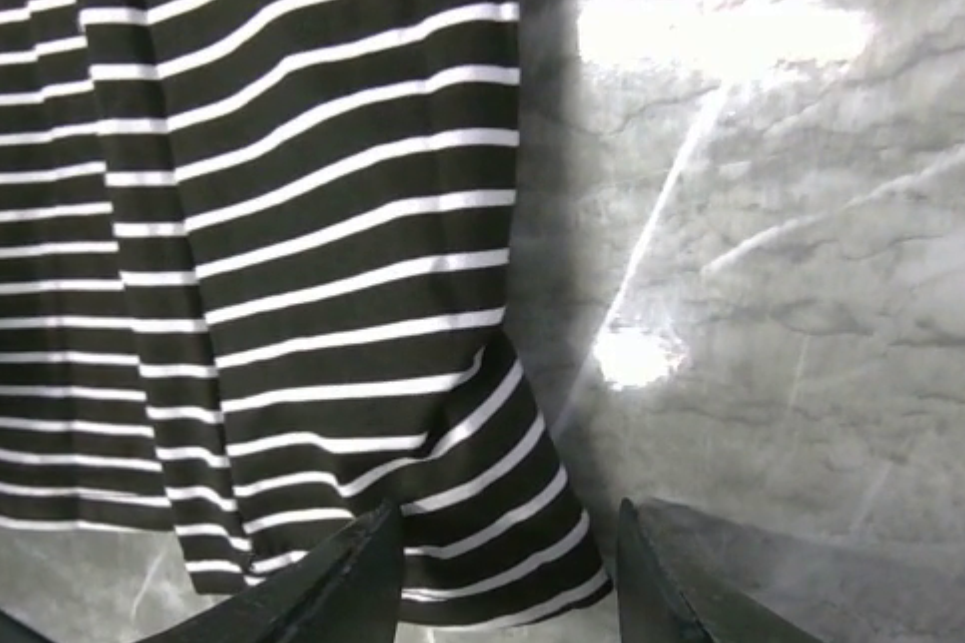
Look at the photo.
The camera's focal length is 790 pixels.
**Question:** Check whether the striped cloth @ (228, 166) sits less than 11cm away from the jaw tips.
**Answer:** Yep

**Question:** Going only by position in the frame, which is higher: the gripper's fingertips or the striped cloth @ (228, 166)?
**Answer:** The striped cloth @ (228, 166)

